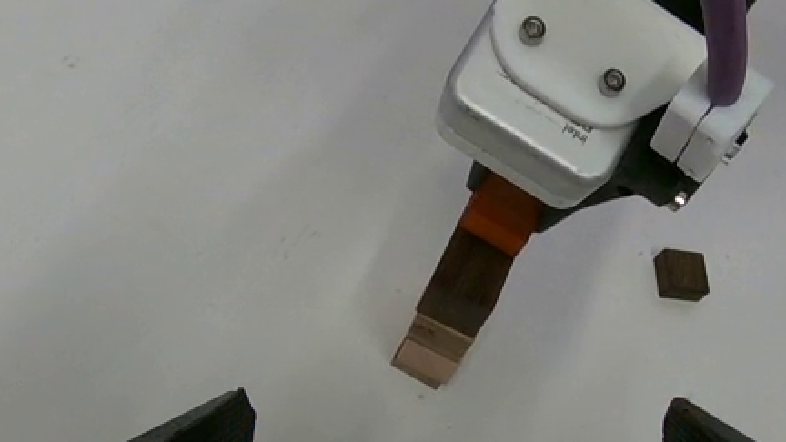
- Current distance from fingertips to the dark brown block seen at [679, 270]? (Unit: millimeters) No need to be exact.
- ~345 mm.
